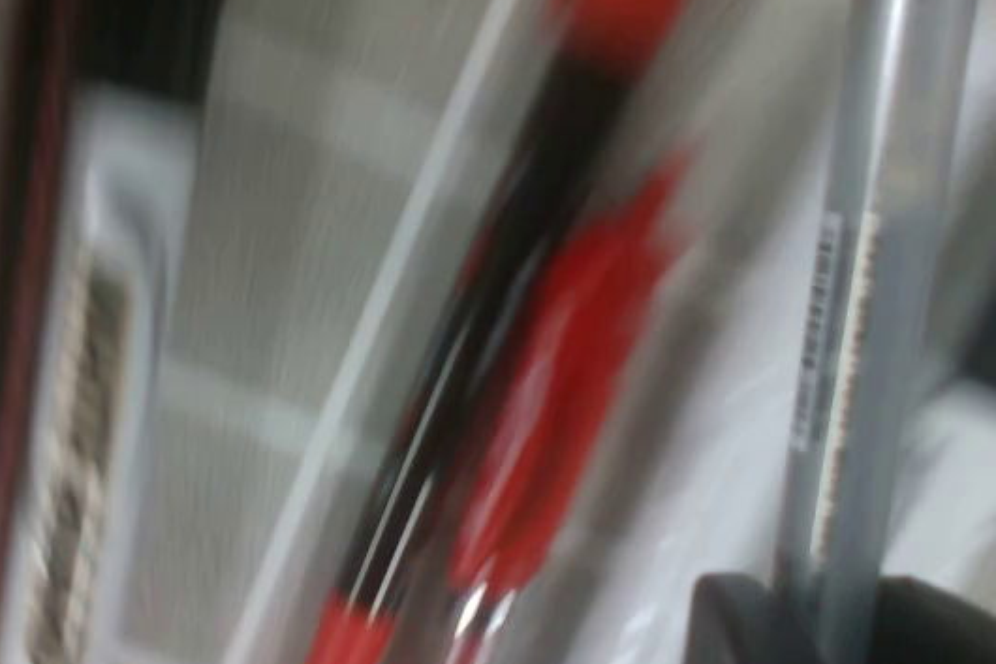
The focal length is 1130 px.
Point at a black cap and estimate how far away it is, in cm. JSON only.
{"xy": [151, 25], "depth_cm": 14.6}
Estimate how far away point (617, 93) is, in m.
0.158
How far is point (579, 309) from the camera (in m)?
0.162
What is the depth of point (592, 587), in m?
0.179
